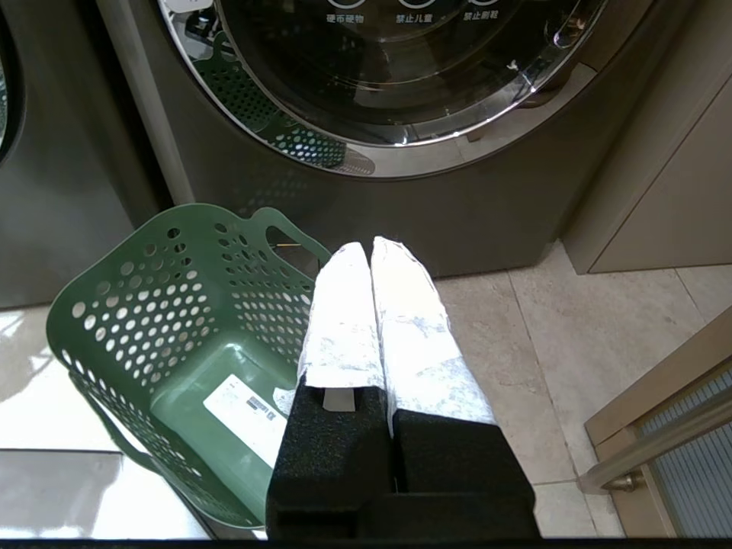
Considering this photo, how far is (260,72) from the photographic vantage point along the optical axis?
1.766ft

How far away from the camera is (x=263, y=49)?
0.520 metres

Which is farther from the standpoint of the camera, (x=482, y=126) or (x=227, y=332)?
(x=227, y=332)

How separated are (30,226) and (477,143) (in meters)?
0.655

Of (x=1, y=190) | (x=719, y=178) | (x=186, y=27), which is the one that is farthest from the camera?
(x=719, y=178)

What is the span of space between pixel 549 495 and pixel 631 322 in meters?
0.360

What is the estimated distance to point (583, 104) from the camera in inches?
25.16

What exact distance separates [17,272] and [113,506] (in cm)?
41.0

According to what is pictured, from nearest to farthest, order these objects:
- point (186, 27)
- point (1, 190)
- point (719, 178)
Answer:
point (186, 27) < point (1, 190) < point (719, 178)

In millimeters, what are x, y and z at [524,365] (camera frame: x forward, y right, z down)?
(851, 267, 154)

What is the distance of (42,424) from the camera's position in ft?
2.422

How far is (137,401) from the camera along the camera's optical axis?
72.1cm

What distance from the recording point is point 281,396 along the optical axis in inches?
30.88

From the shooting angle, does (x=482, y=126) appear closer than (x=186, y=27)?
No

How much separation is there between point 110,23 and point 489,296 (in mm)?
727

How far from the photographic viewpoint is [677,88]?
2.161 feet

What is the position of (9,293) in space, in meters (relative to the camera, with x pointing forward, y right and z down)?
(0.801, -0.621, 0.034)

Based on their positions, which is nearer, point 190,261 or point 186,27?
point 186,27

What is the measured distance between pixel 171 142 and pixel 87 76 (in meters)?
0.119

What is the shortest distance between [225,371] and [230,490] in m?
0.190

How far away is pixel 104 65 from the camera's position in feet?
1.854

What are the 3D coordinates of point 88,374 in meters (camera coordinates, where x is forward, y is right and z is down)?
(0.598, -0.355, 0.128)

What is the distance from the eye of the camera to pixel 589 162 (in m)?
0.736
